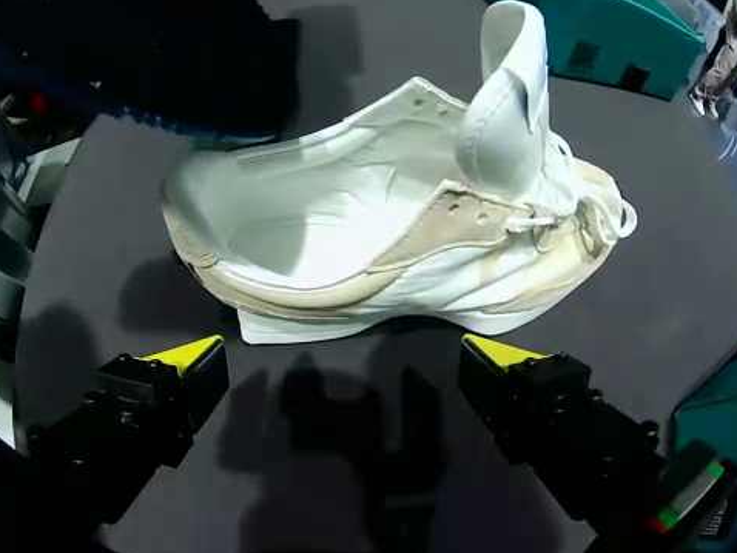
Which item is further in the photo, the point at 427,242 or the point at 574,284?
the point at 574,284

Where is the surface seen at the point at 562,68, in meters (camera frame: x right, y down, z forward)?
(0.253, -0.245, 0.295)

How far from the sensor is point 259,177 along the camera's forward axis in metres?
0.149

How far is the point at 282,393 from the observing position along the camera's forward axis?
0.192 m

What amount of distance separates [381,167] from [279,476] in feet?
0.640

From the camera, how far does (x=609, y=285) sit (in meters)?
0.216

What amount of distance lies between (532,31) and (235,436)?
249mm

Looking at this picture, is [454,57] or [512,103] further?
[454,57]

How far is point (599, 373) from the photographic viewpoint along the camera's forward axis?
19.3cm

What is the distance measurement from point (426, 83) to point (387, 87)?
0.198 metres

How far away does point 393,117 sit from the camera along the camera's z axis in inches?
5.45

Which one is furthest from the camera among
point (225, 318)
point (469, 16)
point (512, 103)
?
point (469, 16)

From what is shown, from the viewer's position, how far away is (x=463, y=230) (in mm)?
120

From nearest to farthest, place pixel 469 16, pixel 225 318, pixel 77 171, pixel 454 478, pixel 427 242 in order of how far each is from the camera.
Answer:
pixel 427 242 → pixel 454 478 → pixel 225 318 → pixel 77 171 → pixel 469 16

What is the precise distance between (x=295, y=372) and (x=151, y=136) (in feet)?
0.932

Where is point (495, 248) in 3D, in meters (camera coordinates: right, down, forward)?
(0.057, -0.011, 0.139)

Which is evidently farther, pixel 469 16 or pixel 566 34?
pixel 469 16

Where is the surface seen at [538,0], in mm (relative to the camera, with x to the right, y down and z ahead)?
(239, -342, 267)

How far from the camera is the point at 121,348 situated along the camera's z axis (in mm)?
194

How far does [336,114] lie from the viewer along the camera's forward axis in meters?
0.271

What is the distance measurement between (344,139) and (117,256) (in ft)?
0.729

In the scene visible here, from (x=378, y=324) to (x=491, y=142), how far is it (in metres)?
0.141

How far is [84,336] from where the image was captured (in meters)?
0.193
